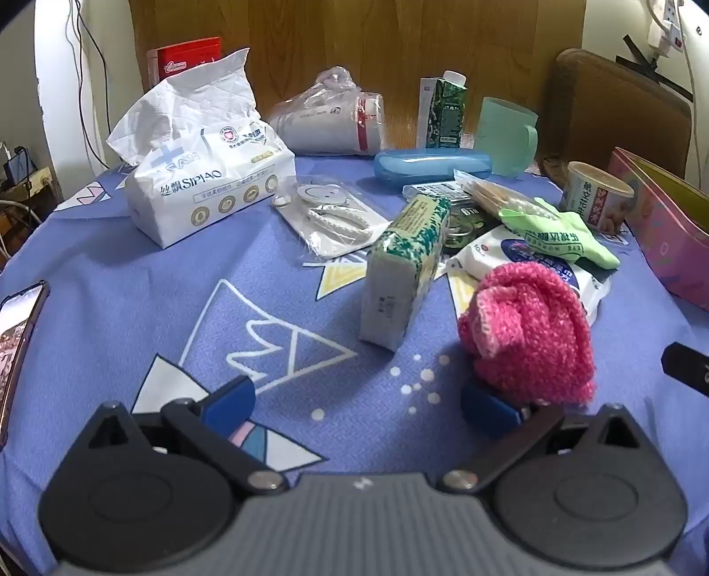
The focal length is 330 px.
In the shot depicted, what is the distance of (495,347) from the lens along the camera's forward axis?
0.107 meters

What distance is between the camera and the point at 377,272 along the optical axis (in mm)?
138

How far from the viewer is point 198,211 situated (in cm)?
24.0

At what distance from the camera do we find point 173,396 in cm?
14.0

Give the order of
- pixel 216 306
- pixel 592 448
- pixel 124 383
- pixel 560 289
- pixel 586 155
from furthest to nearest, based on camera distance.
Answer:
pixel 586 155
pixel 216 306
pixel 124 383
pixel 560 289
pixel 592 448

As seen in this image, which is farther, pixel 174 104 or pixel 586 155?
pixel 586 155

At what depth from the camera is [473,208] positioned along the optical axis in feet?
0.878

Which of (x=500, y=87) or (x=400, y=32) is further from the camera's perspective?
(x=500, y=87)

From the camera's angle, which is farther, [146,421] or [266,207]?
[266,207]

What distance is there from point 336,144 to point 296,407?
1.181 feet

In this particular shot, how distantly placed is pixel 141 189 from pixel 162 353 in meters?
0.140

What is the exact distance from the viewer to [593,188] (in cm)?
26.8

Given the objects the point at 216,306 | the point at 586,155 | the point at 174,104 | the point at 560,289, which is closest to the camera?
the point at 560,289

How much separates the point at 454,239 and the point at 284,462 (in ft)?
0.604

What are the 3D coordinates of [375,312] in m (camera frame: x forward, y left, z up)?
(0.152, -0.006, -0.003)

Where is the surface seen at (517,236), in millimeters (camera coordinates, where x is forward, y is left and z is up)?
(230, -119, 52)

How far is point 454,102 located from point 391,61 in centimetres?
16.2

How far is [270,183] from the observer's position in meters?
0.292

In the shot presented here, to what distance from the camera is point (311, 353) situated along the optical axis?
16.6 cm

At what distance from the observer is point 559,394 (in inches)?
4.67

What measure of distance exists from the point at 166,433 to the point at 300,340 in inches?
3.82

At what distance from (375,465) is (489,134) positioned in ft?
1.369

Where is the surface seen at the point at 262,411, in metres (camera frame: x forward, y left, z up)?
(0.141, 0.046, -0.049)
